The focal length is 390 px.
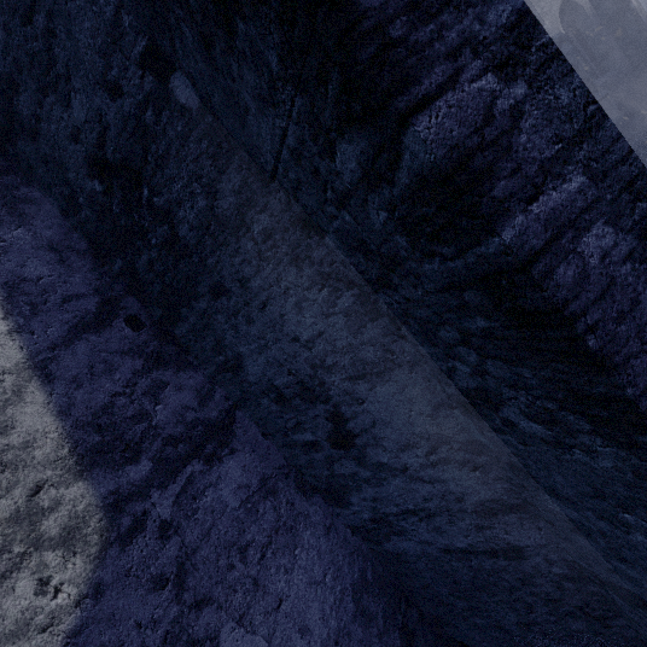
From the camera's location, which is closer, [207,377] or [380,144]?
[380,144]

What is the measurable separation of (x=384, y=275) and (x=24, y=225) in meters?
3.17

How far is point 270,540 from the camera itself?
343 cm

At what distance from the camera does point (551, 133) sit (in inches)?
48.7

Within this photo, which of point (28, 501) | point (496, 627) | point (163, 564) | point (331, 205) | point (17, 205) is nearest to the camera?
point (331, 205)

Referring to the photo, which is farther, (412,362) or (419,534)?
(419,534)

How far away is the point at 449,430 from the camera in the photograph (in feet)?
9.19

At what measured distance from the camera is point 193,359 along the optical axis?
3.79m

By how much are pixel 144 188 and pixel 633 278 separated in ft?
10.2

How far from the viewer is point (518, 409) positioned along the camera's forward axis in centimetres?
194

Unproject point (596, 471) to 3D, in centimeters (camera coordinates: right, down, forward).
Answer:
(127, 68, 174)

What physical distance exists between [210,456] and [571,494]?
272 cm

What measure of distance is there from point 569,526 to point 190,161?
3487 millimetres

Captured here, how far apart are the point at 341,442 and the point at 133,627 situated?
1.86 meters

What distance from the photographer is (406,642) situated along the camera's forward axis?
3.79 meters

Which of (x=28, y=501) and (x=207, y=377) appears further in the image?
(x=207, y=377)

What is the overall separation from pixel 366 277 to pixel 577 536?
2151mm

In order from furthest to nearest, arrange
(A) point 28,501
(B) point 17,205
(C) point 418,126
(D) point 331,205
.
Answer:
1. (B) point 17,205
2. (A) point 28,501
3. (D) point 331,205
4. (C) point 418,126

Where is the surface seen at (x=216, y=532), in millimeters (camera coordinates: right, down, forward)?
(-852, 1686, 3184)

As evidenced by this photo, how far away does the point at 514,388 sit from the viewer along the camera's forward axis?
5.99ft

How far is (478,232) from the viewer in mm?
1256

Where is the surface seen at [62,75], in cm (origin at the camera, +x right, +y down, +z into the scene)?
(-186, -177, 283)

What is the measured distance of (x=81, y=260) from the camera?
3.55 metres
